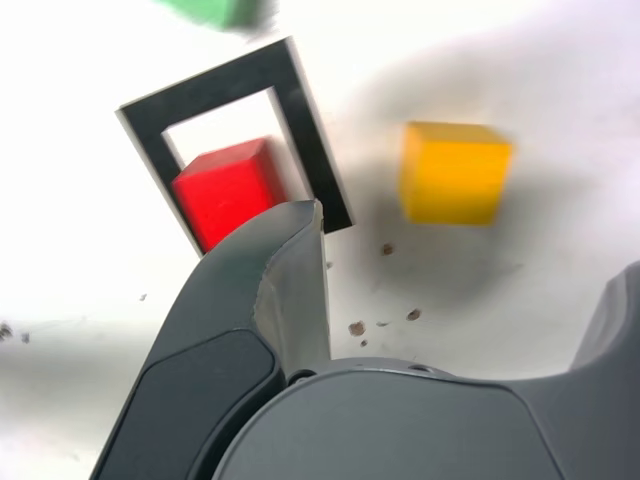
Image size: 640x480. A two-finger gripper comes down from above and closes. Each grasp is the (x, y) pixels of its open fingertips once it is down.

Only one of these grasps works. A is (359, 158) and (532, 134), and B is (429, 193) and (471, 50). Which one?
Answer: A

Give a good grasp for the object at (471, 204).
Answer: [[368, 189], [518, 124]]

